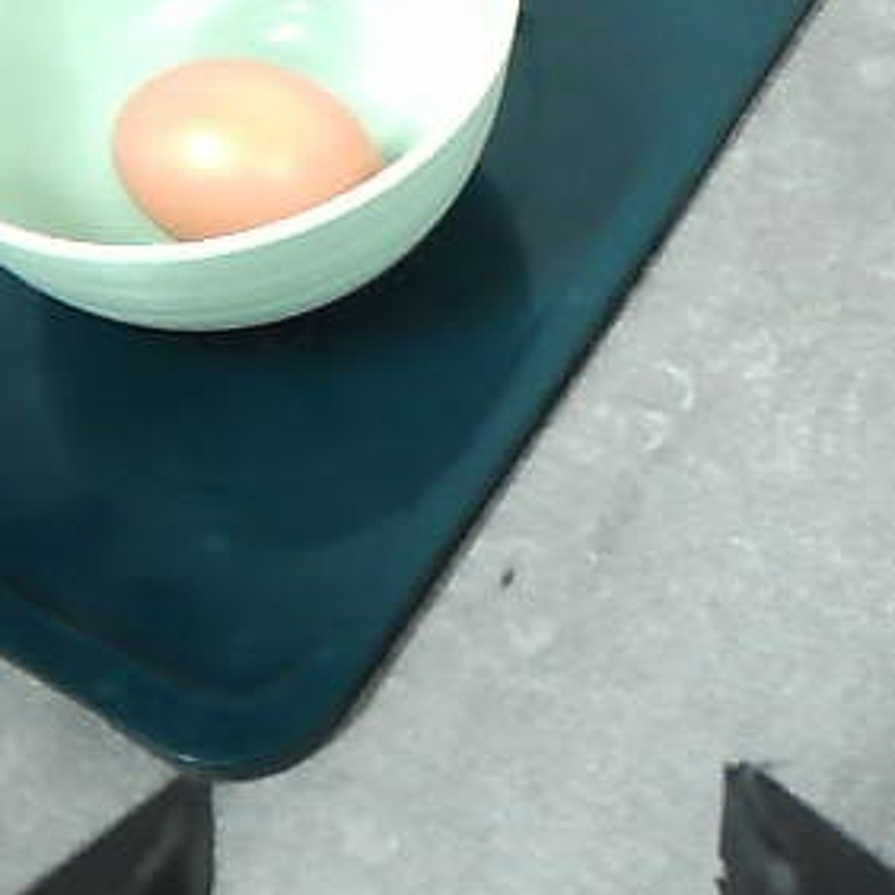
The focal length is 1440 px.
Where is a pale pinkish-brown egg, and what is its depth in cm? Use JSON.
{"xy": [230, 148], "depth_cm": 30.1}
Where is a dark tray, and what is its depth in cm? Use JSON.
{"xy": [189, 523], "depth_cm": 30.1}
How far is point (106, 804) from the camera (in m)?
0.276
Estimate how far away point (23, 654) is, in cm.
28.4
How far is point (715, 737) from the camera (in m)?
0.273
